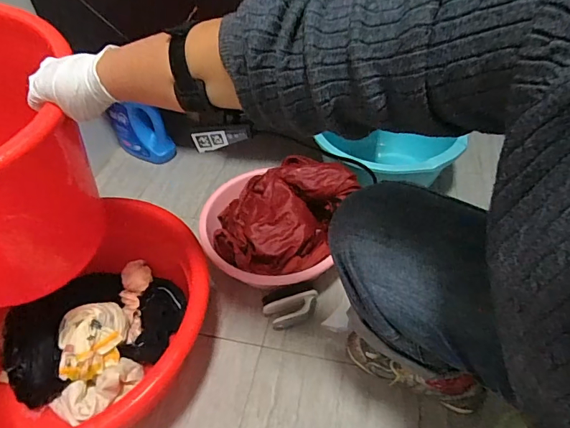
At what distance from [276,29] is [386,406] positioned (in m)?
0.634

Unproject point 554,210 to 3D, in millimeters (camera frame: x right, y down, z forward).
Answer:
(144, -2, 220)

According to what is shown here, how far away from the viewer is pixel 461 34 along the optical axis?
9.83 inches

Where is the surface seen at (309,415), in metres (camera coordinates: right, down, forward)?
(0.041, 0.340, 0.693)

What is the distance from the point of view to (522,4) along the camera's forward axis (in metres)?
0.223

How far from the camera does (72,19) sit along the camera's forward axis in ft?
2.732

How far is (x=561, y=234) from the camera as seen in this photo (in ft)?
0.712

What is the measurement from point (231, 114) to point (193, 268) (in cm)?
35.8

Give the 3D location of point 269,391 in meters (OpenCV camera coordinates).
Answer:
(-0.027, 0.309, 0.716)

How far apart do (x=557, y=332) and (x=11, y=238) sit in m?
0.735

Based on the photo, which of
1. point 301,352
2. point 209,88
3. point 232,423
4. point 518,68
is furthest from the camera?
point 301,352

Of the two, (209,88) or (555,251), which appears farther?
(209,88)

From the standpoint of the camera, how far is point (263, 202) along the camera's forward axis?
0.893 meters

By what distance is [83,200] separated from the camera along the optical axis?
731 millimetres

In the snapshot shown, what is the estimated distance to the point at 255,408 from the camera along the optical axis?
0.699 m

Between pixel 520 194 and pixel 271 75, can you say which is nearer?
pixel 520 194

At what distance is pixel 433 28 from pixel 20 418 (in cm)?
82.5

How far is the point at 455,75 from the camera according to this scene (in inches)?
10.30

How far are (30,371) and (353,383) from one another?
0.547 m

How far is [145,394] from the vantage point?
21.83 inches

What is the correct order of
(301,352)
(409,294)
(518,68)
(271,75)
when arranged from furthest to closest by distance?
(301,352) > (409,294) > (271,75) > (518,68)

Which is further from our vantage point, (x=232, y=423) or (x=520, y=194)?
(x=232, y=423)

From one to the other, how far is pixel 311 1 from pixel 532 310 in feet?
0.836
